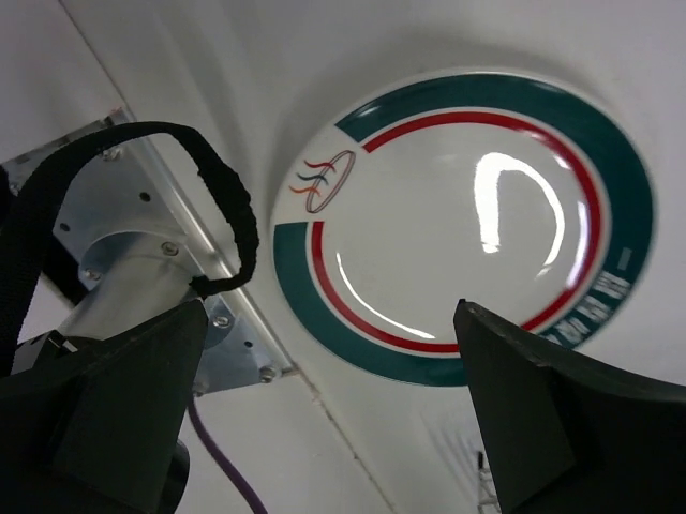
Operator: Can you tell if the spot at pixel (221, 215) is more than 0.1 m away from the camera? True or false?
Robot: true
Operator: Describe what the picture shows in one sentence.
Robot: A white plate with a green and red rim sits on a white surface between two dark gripper fingers, with a metal mount, a black strap and a purple cable to the left.
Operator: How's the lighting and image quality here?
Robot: It's rather dim and a bit soft, with bright glare from lights reflecting off the glossy surface.
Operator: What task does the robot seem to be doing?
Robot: Probably reaching for a plate
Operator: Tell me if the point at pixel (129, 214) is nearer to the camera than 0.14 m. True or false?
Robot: false
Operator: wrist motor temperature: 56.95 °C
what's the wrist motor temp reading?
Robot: 56.95 °C
